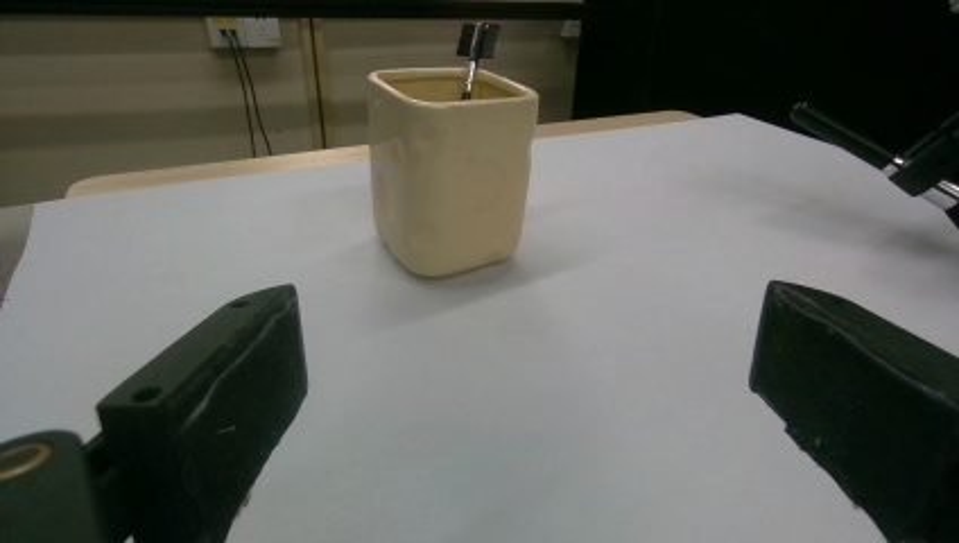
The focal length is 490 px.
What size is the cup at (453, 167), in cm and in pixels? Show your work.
Physical size: about 13.3 cm
Edges: (453, 69), (453, 272)
Size in the image = 272 - 69 = 203 px
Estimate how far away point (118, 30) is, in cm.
110.9
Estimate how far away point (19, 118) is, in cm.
108.6
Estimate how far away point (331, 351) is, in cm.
24.8
